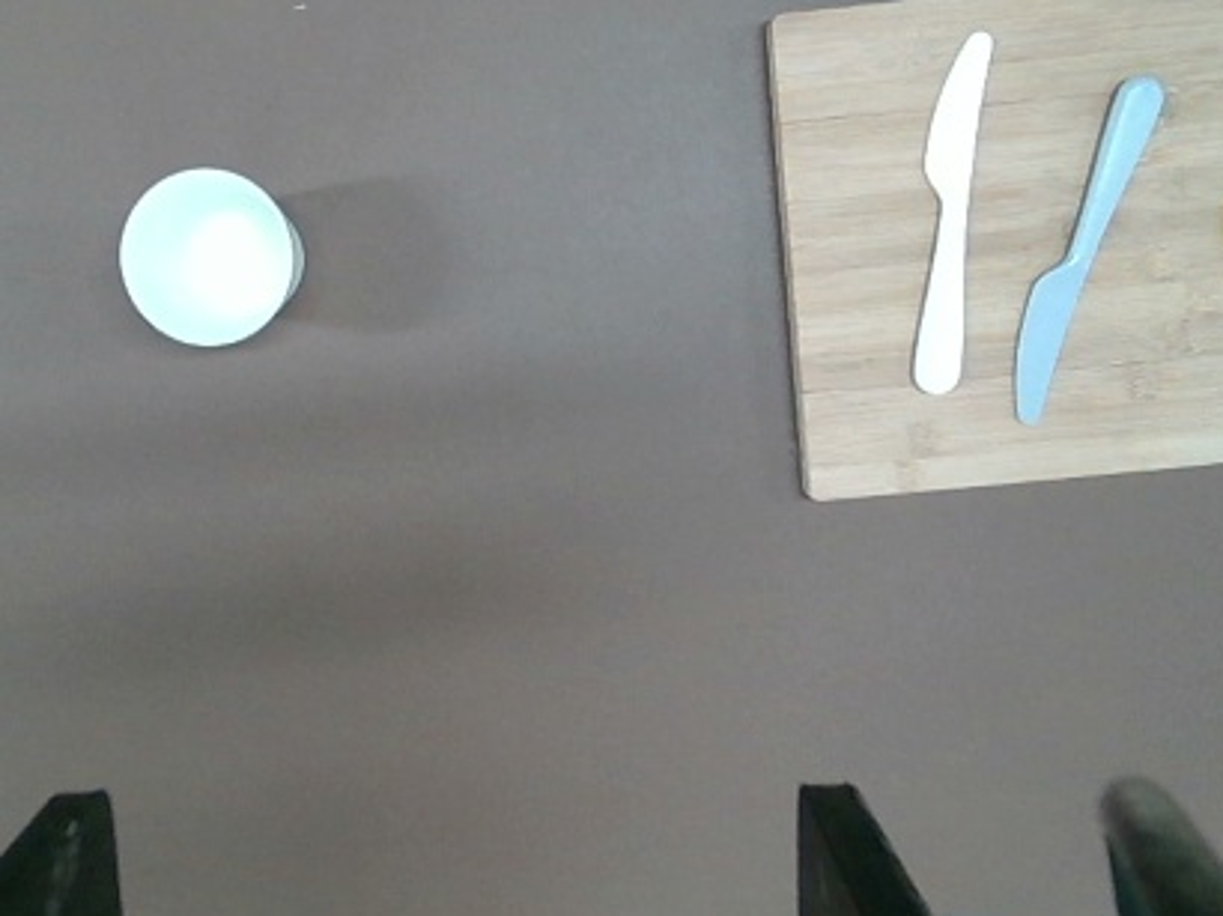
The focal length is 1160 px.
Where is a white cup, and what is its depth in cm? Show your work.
Location: (210, 252)
Edges: (144, 195), (271, 322)
Size in the image = √((271 - 144)² + (322 - 195)²) = 180 px
True size ≈ 7.7 cm
Distance = focal length · true size / size in the image = 1160 · 7.7 / 180 = 49.6 cm
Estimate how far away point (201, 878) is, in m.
0.611
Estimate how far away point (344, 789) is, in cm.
60.4
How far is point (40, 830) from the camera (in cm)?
13.6
